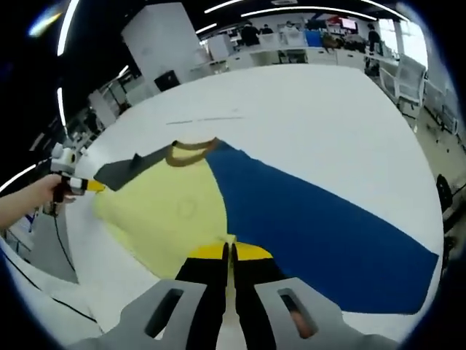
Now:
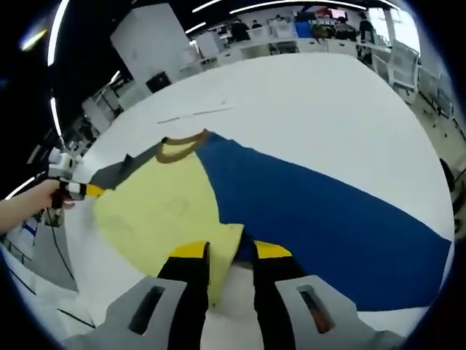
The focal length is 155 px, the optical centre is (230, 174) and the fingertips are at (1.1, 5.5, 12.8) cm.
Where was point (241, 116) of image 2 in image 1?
[250, 126]
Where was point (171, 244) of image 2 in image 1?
[181, 245]
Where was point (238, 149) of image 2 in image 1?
[246, 160]
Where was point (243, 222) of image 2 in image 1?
[243, 231]
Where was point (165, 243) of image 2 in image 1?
[173, 244]
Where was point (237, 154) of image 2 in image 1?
[246, 165]
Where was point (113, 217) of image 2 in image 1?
[119, 214]
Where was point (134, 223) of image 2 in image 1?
[144, 222]
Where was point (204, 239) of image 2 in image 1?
[220, 241]
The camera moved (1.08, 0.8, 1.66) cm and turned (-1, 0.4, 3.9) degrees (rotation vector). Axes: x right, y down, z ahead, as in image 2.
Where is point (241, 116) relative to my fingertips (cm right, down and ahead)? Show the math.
Match in image 1: (250, 126)
Lens distortion: small
With the camera's turn undone = (250, 126) rotated by (1, -0.4, -3.9) degrees = (246, 122)
Disparity in y = 122 - 116 = 6 px, too small to triangulate
Estimated depth ~ 28.7 cm
Right of the camera ~ 2.1 cm
Down from the camera ~ -11.5 cm
From the fingertips = (right, down, depth) - fingertips = (2.1, -11.5, 28.7) - (1.1, 5.5, 12.8) = (1.0, -17.0, 15.9) cm
If I closed now, would that point be between the fingertips? no
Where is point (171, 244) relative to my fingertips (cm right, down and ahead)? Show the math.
Match in image 1: (181, 245)
Lens distortion: too large to triangulate
Estimated depth ~ 14.9 cm
Right of the camera ~ -6.5 cm
Down from the camera ~ 7.7 cm
From the fingertips = (right, down, depth) - fingertips = (-6.5, 7.7, 14.9) - (1.1, 5.5, 12.8) = (-7.6, 2.2, 2.1) cm
If I closed now, would that point be between the fingertips? no
